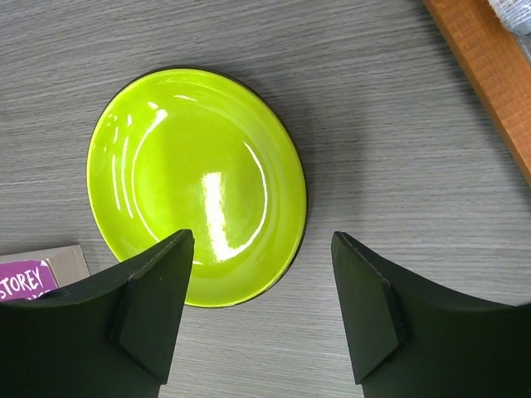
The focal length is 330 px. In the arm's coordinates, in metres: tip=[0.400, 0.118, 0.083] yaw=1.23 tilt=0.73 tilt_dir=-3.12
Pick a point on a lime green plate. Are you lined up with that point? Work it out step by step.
Lime green plate: at (191, 152)
Where the gripper would land if lowered vertically: (284, 215)
Gap right in the image: about -0.066 m
Gap up in the image: about 0.034 m
Image right, in the arm's axes = (cos(yaw), sin(yaw)) = (cos(1.23), sin(1.23)) = (0.334, 0.942)
Image up, in the arm's axes = (-sin(yaw), cos(yaw)) = (-0.942, 0.334)
Move = gap right * image right + gap up * image up = -0.066 * (0.334, 0.942) + 0.034 * (-0.942, 0.334) = (-0.054, -0.051) m
Goal = tip + move = (0.400, 0.118) + (-0.054, -0.051) = (0.346, 0.067) m
Distance to move = sqrt((-0.054)^2 + (-0.051)^2) = 0.074 m
Lined up (within 0.02 m)? 0.074 >= 0.02, so no
